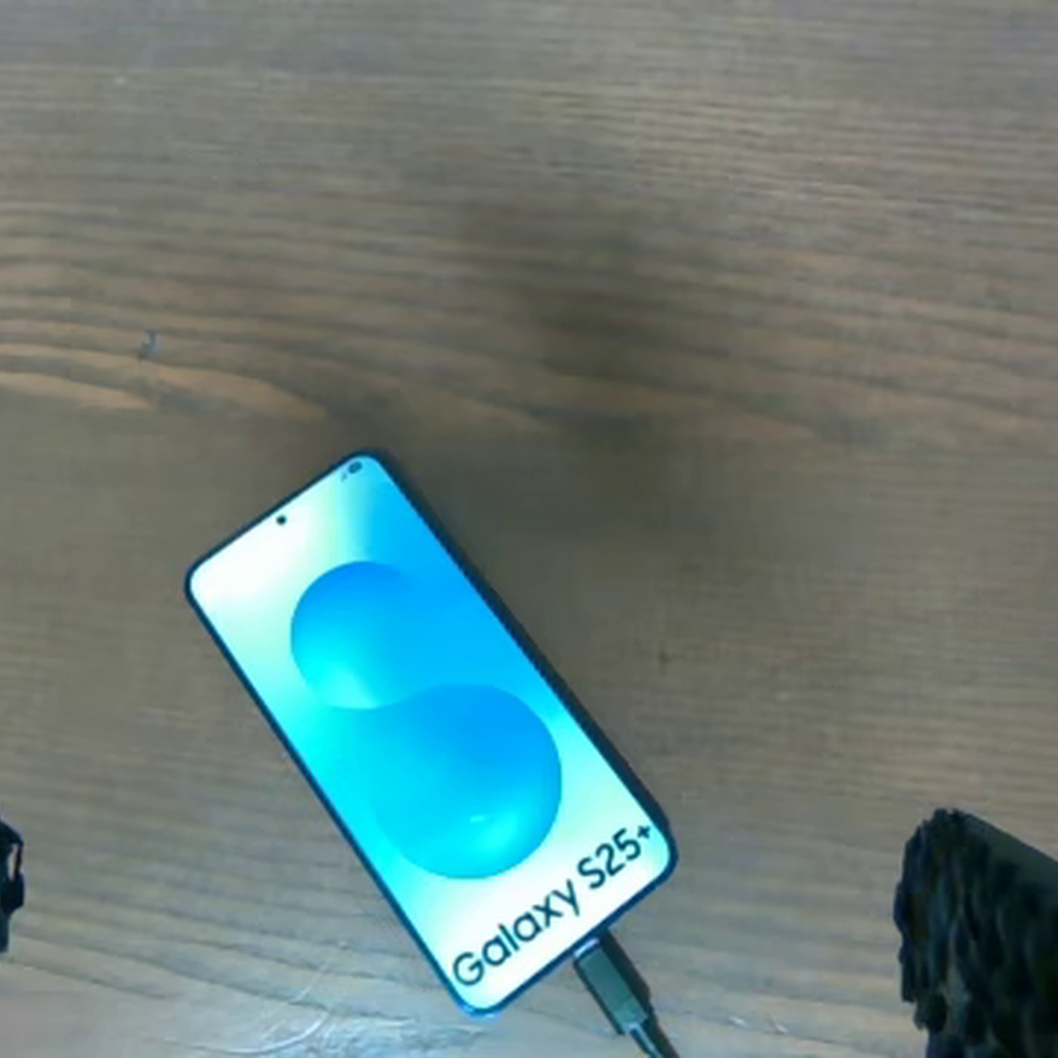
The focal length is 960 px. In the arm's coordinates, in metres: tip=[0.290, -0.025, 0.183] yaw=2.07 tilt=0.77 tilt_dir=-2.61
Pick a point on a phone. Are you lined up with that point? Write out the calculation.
Phone: at (495, 812)
Going straight down, the gripper lands at: (469, 852)
Offset right in the picture: about 0.007 m
Offset up in the picture: about 0.010 m
Picture right, in the arm's axes = (cos(yaw), sin(yaw)) = (cos(2.07), sin(2.07)) = (-0.479, 0.878)
Picture up, in the arm's axes = (-sin(yaw), cos(yaw)) = (-0.878, -0.479)
Move = offset right * picture right + offset up * picture up = 0.007 * (-0.479, 0.878) + 0.010 * (-0.878, -0.479) = (-0.012, 0.001) m
New position = tip + move = (0.290, -0.025) + (-0.012, 0.001) = (0.278, -0.024) m
Length of the move = sqrt((-0.012)^2 + 0.001^2) = 0.012 m
Lined up (within 0.02 m)? 0.012 < 0.02, so yes
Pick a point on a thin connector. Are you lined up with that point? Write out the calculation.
Thin connector: at (606, 968)
Going straight down, the gripper lands at: (469, 852)
Offset right in the picture: about 0.037 m
Offset up in the picture: about -0.030 m
Picture right, in the arm's axes = (cos(yaw), sin(yaw)) = (cos(2.07), sin(2.07)) = (-0.479, 0.878)
Picture up, in the arm's axes = (-sin(yaw), cos(yaw)) = (-0.878, -0.479)
Move = offset right * picture right + offset up * picture up = 0.037 * (-0.479, 0.878) + (-0.030) * (-0.878, -0.479) = (0.009, 0.047) m
New position = tip + move = (0.290, -0.025) + (0.009, 0.047) = (0.299, 0.022) m
Length of the move = sqrt(0.009^2 + 0.047^2) = 0.048 m
Lined up (within 0.02 m)? 0.048 >= 0.02, so no
